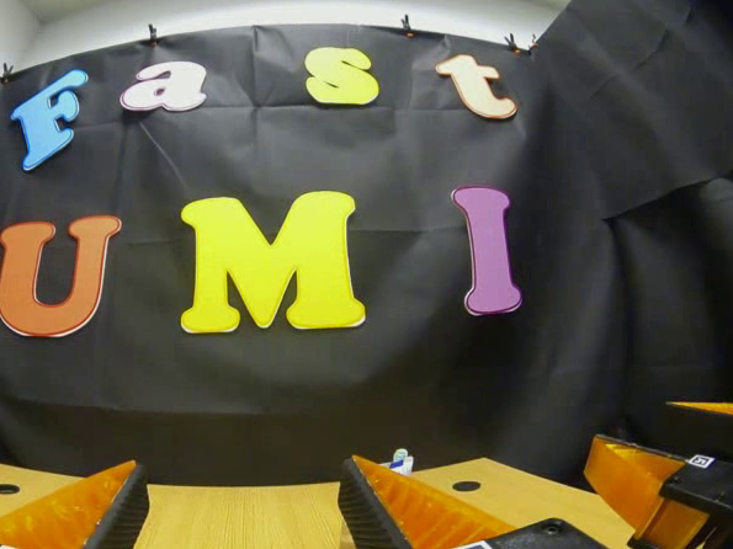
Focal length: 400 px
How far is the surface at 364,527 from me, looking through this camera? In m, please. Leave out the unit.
0.103
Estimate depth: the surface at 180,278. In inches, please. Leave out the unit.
21.0
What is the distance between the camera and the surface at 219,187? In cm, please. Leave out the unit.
57.9
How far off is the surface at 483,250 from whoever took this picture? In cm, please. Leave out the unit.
62.7
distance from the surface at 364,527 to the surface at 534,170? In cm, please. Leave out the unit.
68.8
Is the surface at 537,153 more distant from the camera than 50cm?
Yes.
